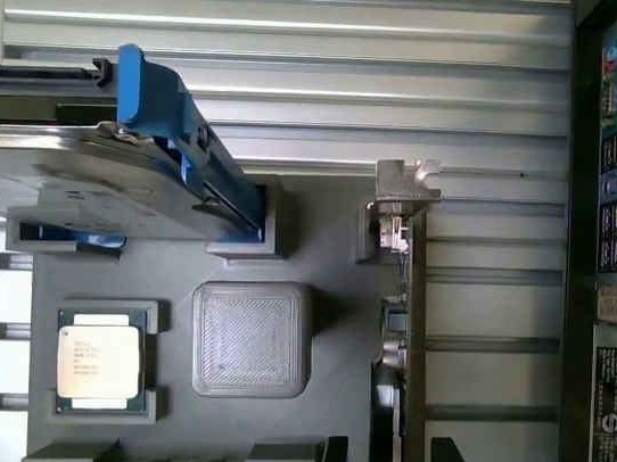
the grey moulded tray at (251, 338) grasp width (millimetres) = 28
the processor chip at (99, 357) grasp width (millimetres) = 42
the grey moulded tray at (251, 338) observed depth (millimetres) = 108
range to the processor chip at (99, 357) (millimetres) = 227
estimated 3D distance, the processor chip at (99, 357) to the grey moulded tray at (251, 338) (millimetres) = 161
